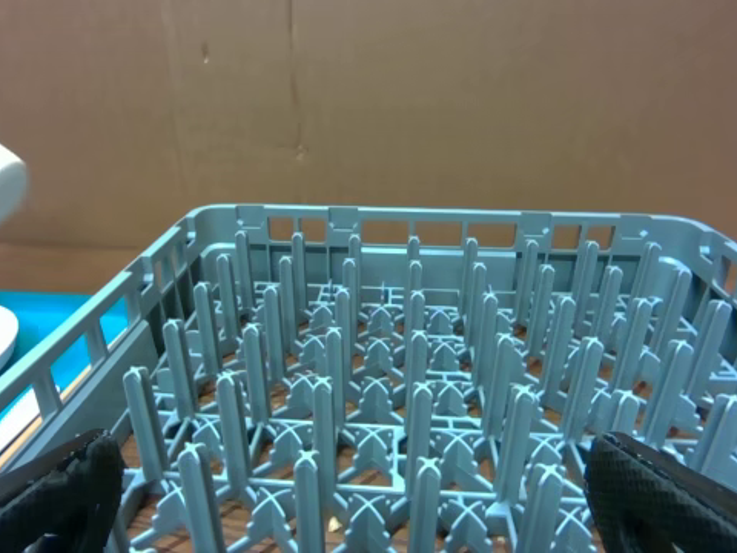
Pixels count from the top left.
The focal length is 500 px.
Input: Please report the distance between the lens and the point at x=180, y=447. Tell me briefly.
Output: It's roughly 32.6 centimetres from the lens.
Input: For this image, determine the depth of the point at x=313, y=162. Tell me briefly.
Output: The point at x=313, y=162 sits about 59.0 centimetres away.
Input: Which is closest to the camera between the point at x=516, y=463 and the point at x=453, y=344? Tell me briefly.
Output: Going with the point at x=516, y=463.
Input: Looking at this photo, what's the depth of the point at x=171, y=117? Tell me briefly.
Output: Its depth is about 58.4 centimetres.
